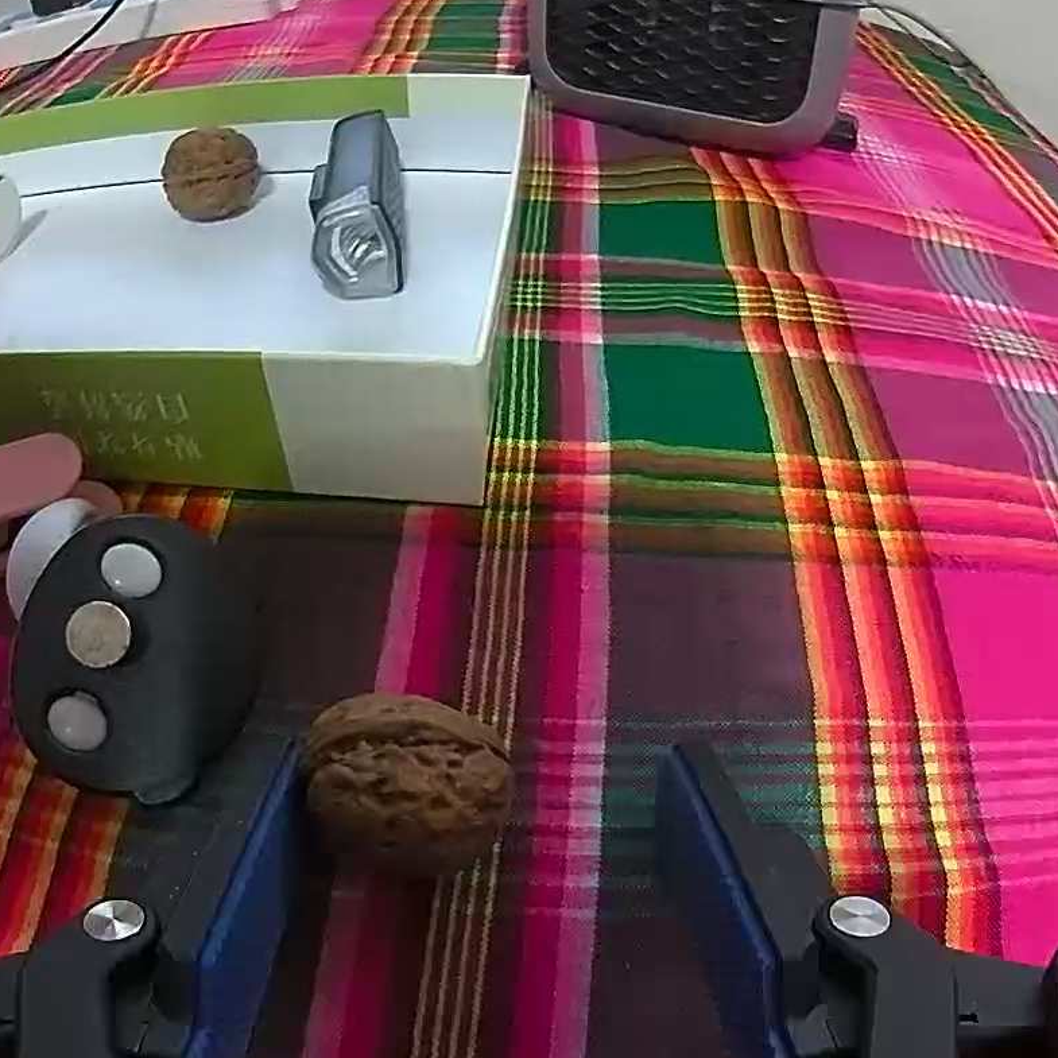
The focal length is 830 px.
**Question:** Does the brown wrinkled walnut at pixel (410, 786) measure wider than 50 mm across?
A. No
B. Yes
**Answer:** A

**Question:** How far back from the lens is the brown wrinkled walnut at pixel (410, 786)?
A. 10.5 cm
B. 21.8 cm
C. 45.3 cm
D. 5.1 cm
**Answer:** A

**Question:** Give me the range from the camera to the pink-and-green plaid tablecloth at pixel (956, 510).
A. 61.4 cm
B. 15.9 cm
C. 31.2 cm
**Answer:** B

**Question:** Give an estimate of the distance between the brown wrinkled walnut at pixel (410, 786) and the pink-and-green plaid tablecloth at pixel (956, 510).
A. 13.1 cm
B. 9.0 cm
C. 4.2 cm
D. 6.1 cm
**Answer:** A

